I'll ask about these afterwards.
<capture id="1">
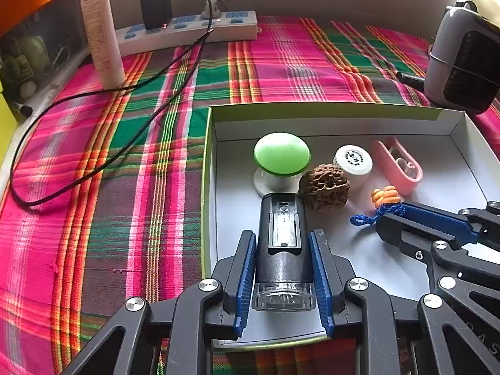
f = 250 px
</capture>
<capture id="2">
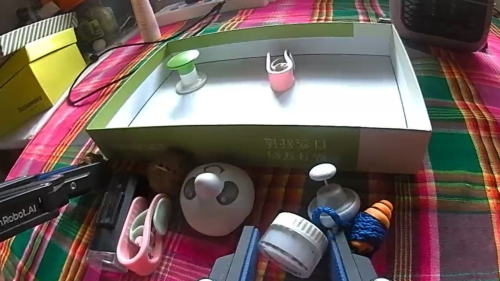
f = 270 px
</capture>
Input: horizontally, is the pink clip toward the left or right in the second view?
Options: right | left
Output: left
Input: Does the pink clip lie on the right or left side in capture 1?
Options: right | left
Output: right
